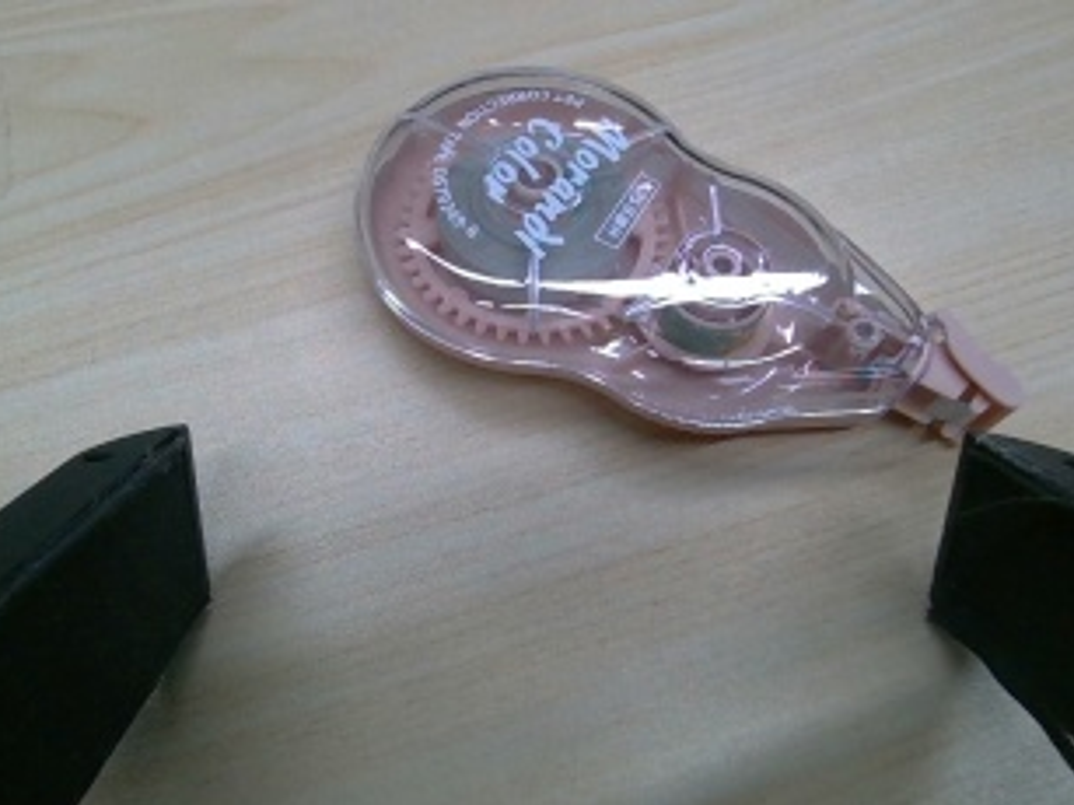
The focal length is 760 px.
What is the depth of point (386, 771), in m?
0.091
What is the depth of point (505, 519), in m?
0.104
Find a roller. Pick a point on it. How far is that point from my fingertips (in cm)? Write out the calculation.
Where the fingertips would meet: at (565, 470), depth ≈ 11.4 cm
Roller: at (634, 246), depth ≈ 10.5 cm
Forward = object depth − fingertip depth = 10.5 − 11.4 = -0.9 cm
Right of the fingertips ≈ 0.9 cm
Down from the fingertips ≈ -3.2 cm
Distance = √(forward² + right² + down²) = √((-0.9)² + 0.9² + (-3.2)²) = 3.4 cm
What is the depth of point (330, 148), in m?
0.133
